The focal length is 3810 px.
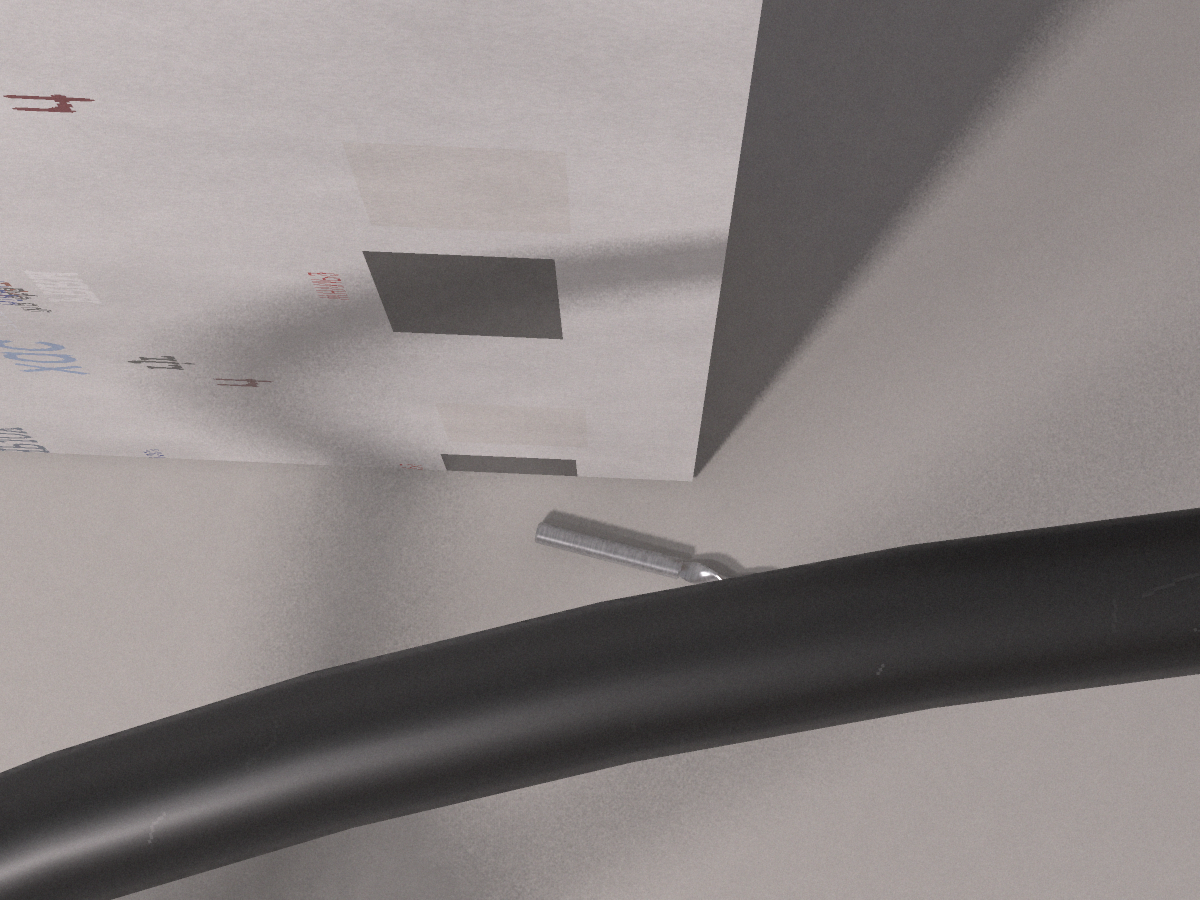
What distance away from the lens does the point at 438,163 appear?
33.6 centimetres

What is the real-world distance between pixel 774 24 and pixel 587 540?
0.083 metres

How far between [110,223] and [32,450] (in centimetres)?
19.2

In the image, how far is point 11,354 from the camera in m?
0.464

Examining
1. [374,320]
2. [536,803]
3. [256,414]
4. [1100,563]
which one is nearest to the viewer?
[1100,563]

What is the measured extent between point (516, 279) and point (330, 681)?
3.40 inches

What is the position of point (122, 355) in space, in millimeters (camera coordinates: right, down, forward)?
(-58, -11, 460)

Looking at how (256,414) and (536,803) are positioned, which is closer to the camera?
(256,414)

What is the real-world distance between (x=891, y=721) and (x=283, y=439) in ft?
0.325

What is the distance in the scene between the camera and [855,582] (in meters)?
0.309

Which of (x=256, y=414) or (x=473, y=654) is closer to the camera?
(x=473, y=654)

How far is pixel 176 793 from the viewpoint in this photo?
1.040 ft

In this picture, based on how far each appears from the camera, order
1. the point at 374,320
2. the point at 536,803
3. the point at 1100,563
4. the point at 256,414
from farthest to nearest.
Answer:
the point at 536,803
the point at 256,414
the point at 374,320
the point at 1100,563

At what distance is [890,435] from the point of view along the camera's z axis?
1.845ft

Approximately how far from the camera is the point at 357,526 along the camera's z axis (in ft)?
1.841

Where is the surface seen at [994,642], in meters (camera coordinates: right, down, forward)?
(0.032, 0.016, 0.307)

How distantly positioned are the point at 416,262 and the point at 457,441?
142 mm

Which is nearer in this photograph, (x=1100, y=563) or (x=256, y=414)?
(x=1100, y=563)

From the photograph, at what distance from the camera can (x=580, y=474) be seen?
559mm

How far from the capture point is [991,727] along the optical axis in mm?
557

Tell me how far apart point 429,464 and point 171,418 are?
51 millimetres

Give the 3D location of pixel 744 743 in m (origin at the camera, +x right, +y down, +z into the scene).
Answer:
(0.021, 0.043, 0.557)

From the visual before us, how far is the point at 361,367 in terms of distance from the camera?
1.513ft
